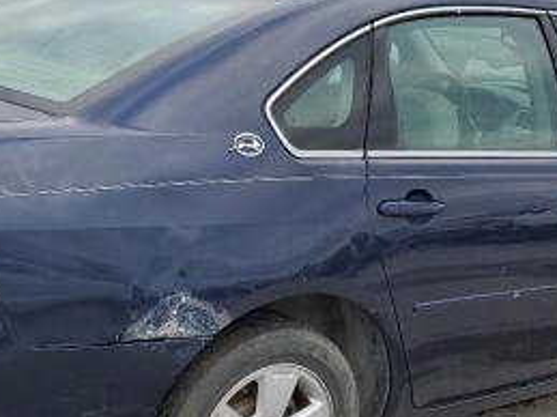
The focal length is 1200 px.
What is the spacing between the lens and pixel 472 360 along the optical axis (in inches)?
140

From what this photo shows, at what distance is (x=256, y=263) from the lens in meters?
2.90

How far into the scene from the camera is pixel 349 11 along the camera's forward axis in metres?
3.34

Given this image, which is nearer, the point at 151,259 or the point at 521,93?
the point at 151,259

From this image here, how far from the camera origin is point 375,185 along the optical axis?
320cm

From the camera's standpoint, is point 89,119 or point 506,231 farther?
point 506,231

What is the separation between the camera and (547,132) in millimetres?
3786

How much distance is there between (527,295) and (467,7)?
889 millimetres

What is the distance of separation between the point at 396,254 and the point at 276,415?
55cm

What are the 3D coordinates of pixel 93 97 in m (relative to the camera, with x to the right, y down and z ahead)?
(-0.45, -0.27, 2.97)

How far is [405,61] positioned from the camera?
135 inches

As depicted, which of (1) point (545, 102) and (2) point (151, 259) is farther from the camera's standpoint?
(1) point (545, 102)

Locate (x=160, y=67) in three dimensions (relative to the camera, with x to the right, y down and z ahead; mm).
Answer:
(-298, -353, 3047)

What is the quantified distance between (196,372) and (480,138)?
1.22 m

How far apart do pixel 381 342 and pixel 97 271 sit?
0.99 meters

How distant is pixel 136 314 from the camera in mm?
2713

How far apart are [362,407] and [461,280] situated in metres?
0.46

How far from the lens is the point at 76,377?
267cm

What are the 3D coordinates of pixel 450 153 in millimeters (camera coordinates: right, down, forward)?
(494, -156, 3453)

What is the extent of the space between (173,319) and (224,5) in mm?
1056

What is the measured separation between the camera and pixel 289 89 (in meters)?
3.12
